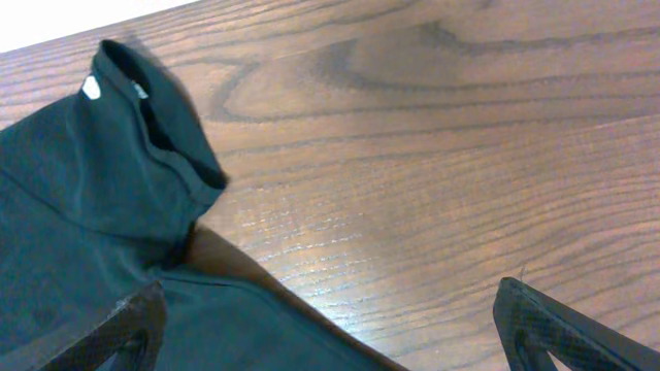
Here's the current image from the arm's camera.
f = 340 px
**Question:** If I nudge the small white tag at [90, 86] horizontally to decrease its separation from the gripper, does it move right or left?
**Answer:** right

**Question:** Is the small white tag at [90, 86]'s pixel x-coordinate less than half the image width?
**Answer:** yes

